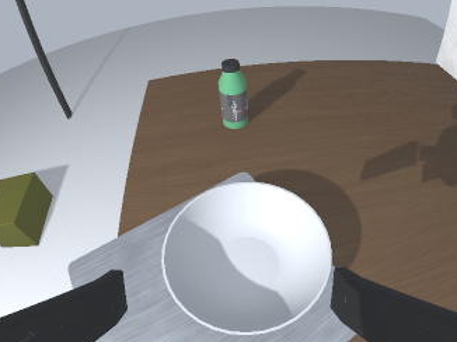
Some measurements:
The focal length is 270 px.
From this vantage point, how far off is the bowl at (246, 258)?
Answer: 334 mm
nearest to the jaws — the surface at (314, 306) or the surface at (146, 157)?
Answer: the surface at (314, 306)
the bottle less than 760 mm from the end effector fingertips
Answer yes or no.
Answer: yes
